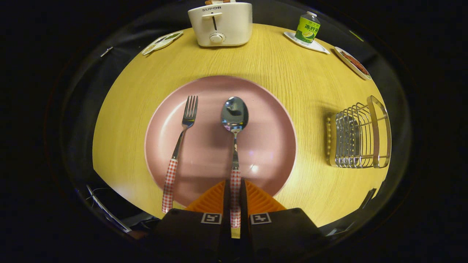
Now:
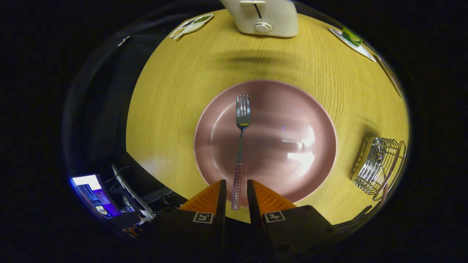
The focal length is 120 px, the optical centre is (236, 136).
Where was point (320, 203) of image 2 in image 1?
[305, 201]
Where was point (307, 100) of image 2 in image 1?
[252, 90]
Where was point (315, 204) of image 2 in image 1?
[300, 204]
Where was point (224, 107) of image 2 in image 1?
[174, 108]
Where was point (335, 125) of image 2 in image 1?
[288, 110]
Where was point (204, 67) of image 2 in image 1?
[162, 78]
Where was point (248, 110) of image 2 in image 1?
[195, 109]
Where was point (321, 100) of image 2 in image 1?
[269, 92]
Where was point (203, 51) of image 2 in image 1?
[164, 65]
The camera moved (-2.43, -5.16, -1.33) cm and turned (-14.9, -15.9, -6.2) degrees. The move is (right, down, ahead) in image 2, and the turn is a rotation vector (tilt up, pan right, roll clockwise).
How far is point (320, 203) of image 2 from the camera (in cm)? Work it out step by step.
Match in image 1: (305, 201)
Lens distortion: too large to triangulate
Depth by eye: about 14.9 cm
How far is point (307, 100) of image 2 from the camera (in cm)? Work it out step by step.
Match in image 1: (252, 90)
Lens distortion: too large to triangulate
Depth by eye: about 13.6 cm
